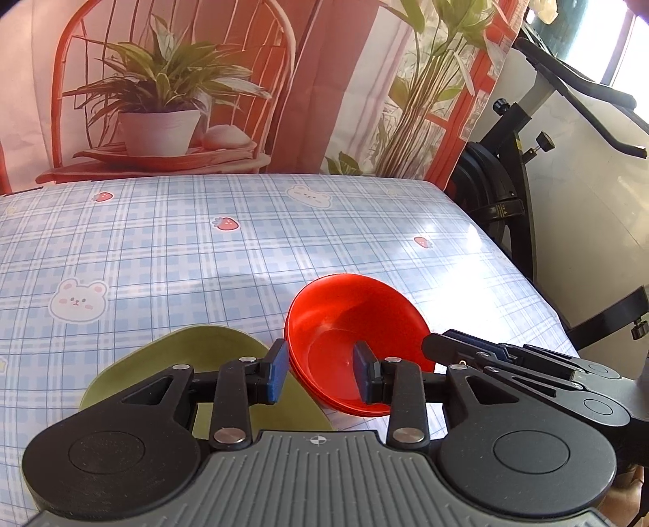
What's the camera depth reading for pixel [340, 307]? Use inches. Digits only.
9.7

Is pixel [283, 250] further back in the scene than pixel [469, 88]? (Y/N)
N

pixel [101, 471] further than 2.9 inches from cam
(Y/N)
N

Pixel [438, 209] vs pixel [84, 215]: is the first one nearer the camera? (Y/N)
N

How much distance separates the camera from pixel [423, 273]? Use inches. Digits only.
14.9

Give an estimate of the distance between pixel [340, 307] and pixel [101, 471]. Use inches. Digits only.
8.5

